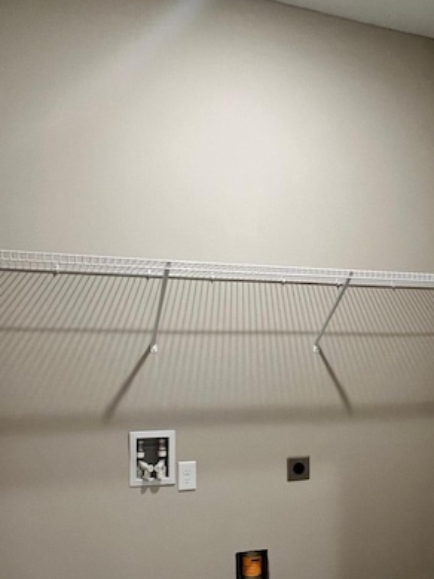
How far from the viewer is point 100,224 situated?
181 centimetres

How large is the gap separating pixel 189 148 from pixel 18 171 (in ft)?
1.98

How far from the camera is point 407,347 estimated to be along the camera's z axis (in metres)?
2.15

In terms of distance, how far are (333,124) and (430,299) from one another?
836 millimetres

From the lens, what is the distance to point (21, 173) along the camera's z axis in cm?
177

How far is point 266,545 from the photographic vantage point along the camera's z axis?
182cm

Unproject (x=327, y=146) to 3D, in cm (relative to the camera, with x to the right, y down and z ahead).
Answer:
(44, -52, 215)

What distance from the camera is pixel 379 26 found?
2.31 metres

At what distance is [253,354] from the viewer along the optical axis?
1921 millimetres

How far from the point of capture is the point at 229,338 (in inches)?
74.7

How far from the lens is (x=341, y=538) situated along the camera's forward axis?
1.93 meters

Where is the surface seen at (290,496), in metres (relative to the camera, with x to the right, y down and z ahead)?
(0.31, 0.87, 1.89)

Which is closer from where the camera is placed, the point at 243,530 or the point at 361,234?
the point at 243,530

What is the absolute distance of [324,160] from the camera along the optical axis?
7.01 feet

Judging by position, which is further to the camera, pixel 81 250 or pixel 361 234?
pixel 361 234

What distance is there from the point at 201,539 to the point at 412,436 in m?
1.07

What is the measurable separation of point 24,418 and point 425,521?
5.97ft

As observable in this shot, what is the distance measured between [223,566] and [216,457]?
0.45 meters

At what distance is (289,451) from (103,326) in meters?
0.90

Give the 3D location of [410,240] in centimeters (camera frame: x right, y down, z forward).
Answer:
(84, -17, 222)
